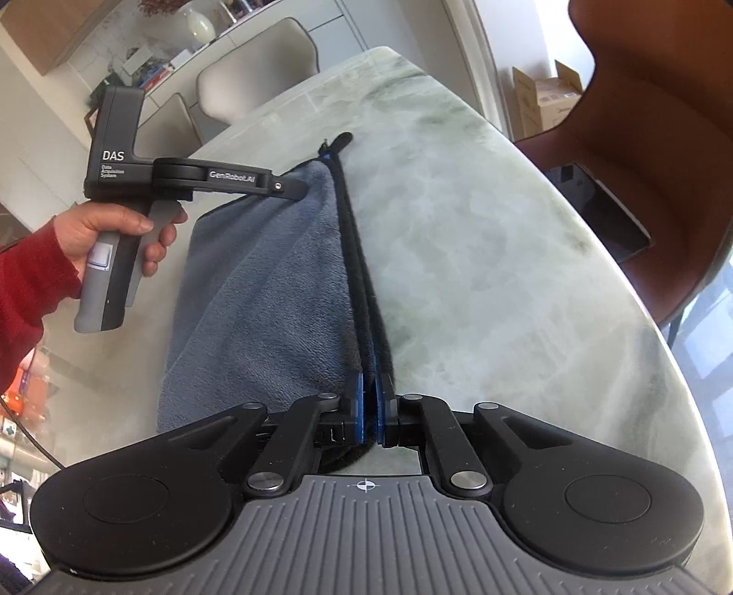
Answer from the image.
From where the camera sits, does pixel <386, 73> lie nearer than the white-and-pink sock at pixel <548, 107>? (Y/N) not in this picture
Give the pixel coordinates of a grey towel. <261, 293>
